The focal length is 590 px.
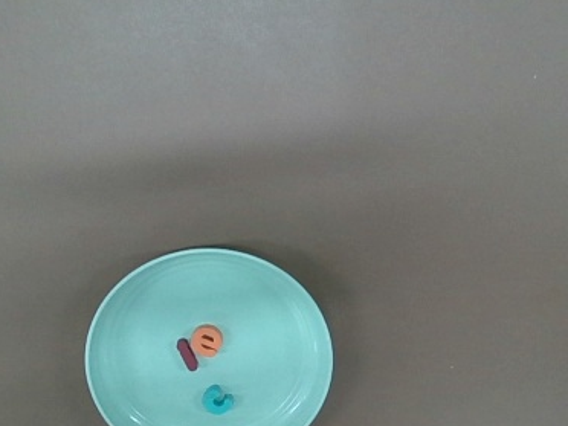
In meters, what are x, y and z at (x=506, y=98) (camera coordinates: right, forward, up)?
(0.168, 0.464, 0.086)

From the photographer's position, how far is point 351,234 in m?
0.48

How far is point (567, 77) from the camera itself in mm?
466

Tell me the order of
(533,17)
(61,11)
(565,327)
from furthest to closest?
(565,327) > (533,17) > (61,11)

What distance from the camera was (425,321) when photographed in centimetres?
49.9

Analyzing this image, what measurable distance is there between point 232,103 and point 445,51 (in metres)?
0.16

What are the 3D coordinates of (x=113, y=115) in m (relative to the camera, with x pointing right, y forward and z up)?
(-0.126, 0.438, 0.072)

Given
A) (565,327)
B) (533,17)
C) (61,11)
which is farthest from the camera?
(565,327)

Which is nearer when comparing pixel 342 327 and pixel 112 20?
pixel 112 20

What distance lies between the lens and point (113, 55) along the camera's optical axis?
0.43m

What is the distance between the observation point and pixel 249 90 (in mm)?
445

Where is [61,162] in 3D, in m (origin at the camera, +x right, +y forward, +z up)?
(-0.167, 0.442, 0.038)

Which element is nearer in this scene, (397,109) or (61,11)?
(61,11)

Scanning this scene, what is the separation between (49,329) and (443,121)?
0.35 metres

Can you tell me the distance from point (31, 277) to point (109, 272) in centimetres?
6.2

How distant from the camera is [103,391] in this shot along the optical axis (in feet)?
1.52

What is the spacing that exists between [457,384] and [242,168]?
267 millimetres

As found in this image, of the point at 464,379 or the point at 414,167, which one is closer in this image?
the point at 414,167

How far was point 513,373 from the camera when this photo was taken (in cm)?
51.8

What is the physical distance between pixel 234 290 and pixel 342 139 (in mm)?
145

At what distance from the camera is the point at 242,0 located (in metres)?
0.43

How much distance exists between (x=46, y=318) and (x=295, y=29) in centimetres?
29.7

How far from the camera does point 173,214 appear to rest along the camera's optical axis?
45.8cm
